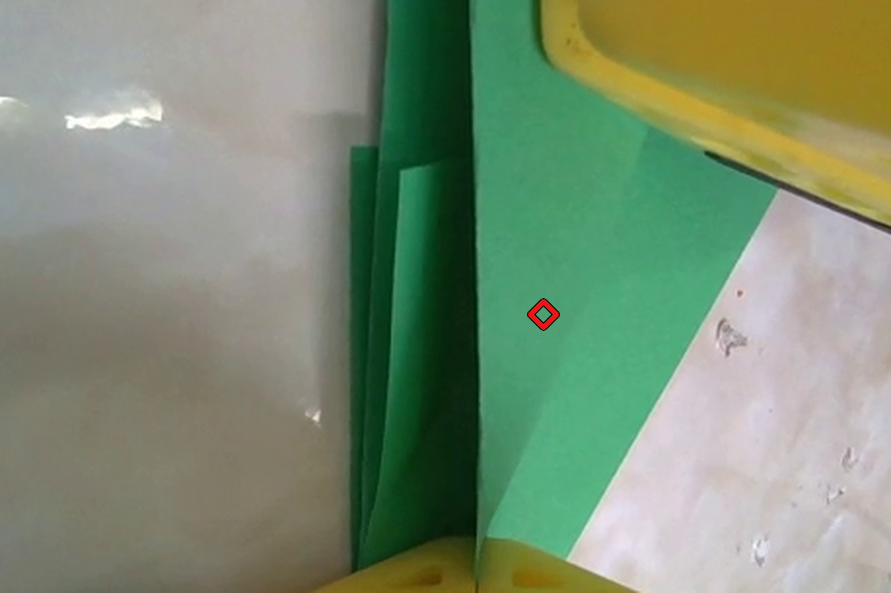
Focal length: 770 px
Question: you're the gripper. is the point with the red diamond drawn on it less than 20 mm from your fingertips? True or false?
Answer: False.

